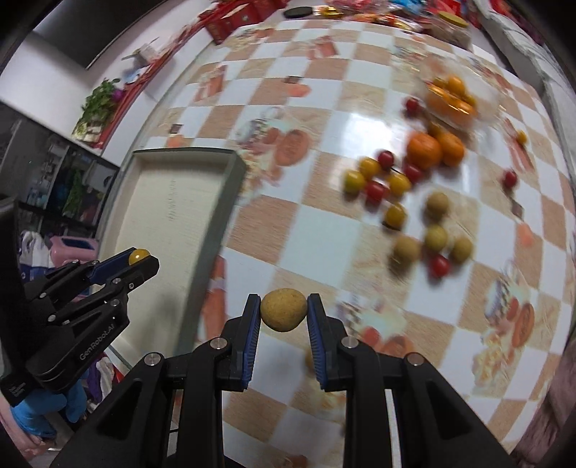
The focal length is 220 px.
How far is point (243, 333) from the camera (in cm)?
8.2
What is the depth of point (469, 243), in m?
0.146
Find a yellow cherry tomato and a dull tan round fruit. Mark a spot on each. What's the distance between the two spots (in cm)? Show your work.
Yellow cherry tomato: pixel (355, 181), depth ≈ 19.0 cm
Dull tan round fruit: pixel (283, 307), depth ≈ 10.8 cm
Gap in the image plane ≈ 11.2 cm
Depth gap = 19.0 − 10.8 = 8.2 cm
Straight-line distance = √(gap in the image plane² + depth gap²) = √(11.2² + 8.2²) = 13.9 cm
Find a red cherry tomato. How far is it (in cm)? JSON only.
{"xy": [439, 264], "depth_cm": 15.7}
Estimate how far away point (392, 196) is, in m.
0.193
